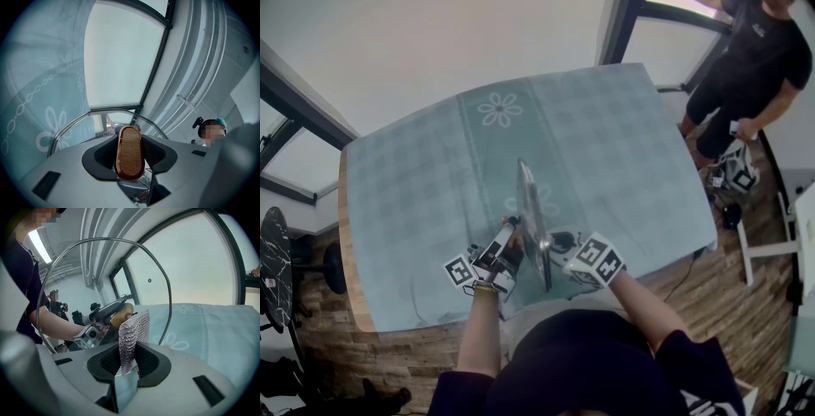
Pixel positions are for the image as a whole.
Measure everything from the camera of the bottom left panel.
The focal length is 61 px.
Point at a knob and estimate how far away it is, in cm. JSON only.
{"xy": [121, 315], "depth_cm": 13.7}
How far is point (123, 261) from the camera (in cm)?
116.8
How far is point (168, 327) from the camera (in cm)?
26.7
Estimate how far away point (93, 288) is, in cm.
263.0
